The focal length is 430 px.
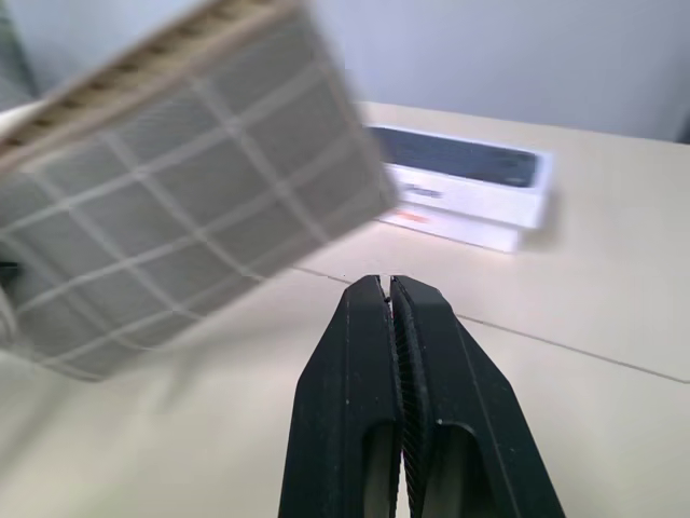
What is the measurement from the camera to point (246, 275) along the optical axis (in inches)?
8.35

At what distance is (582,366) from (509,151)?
0.636 ft

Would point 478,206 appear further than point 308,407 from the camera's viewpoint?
Yes

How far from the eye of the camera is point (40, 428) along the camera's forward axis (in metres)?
0.220

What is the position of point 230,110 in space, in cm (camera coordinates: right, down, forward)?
(-4.0, -5.5, 15.6)

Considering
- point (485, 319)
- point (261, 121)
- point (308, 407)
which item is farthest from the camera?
point (485, 319)

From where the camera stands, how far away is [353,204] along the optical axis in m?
0.200

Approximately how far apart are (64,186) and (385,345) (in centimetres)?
15.5

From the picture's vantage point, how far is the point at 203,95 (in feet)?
0.497

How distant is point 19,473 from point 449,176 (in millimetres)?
315

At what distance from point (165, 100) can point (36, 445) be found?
188 millimetres

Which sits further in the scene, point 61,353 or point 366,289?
point 61,353

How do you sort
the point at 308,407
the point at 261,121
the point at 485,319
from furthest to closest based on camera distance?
the point at 485,319, the point at 261,121, the point at 308,407

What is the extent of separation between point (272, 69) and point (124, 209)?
83mm

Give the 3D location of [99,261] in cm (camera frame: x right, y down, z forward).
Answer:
(-10.7, 0.1, 18.9)

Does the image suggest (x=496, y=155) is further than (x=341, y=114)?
Yes

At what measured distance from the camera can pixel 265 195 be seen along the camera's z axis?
183mm

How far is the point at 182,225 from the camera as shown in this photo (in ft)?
0.599

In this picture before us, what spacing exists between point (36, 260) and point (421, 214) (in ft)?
0.858

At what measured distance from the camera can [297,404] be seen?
2.48 inches

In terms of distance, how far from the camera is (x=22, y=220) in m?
0.172

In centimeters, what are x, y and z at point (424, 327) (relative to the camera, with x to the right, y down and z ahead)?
(1.5, 1.2, 7.3)

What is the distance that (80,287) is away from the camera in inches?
7.72
